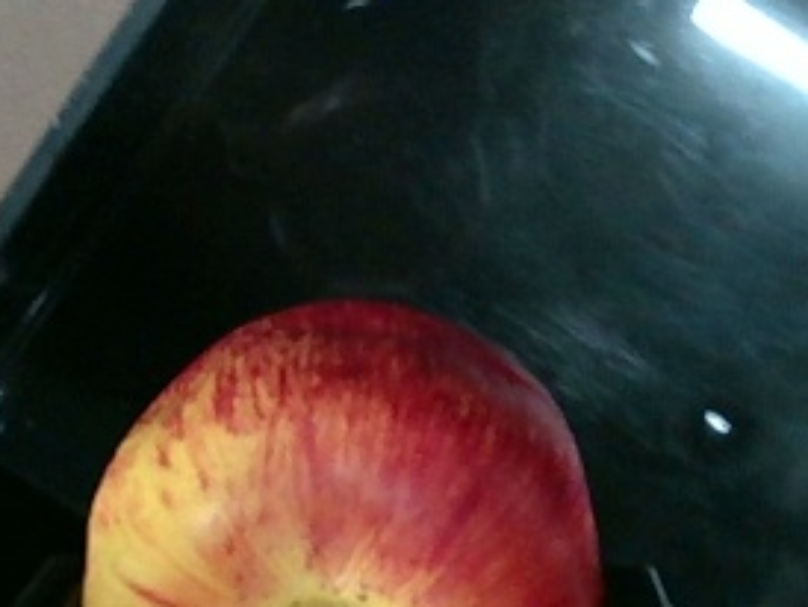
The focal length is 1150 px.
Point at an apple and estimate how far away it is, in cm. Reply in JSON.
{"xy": [340, 581], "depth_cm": 13.3}
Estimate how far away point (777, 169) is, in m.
0.267
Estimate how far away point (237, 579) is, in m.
0.132
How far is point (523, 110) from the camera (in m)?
0.262
